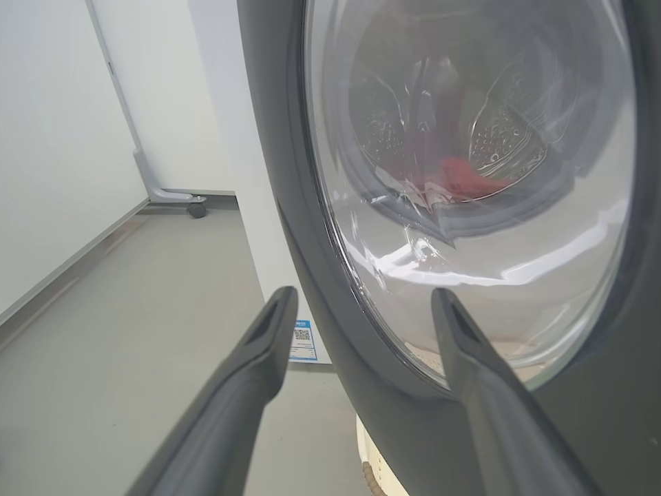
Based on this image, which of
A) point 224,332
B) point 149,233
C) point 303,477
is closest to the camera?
point 303,477

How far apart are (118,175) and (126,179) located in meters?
0.038

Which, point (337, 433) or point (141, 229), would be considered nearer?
point (337, 433)

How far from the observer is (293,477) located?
462mm

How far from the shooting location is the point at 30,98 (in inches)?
33.46

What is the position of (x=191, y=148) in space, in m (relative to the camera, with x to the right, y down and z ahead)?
(-0.434, -0.310, 1.118)

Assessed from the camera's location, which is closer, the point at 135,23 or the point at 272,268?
the point at 272,268

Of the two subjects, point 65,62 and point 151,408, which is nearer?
point 151,408

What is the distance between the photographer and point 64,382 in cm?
64.5

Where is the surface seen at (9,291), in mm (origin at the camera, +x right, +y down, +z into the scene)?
(-757, 104, 846)

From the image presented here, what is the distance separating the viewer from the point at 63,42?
907 millimetres

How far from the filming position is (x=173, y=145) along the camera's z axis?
1.120m

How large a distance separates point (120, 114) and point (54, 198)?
0.338 m

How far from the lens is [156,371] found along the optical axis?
64.9 cm

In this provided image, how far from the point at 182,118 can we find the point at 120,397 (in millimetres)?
798

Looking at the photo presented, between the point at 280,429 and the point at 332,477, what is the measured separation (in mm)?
112

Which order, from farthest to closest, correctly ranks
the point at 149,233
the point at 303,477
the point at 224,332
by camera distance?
the point at 149,233 → the point at 224,332 → the point at 303,477

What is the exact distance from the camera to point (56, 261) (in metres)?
0.961

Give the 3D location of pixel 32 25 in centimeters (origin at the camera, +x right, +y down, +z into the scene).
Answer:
(-68.4, -51.1, 82.7)

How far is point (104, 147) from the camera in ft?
3.497

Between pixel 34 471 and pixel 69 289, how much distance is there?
1.630 feet

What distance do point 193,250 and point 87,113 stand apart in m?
0.470

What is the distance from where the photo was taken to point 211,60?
352 mm
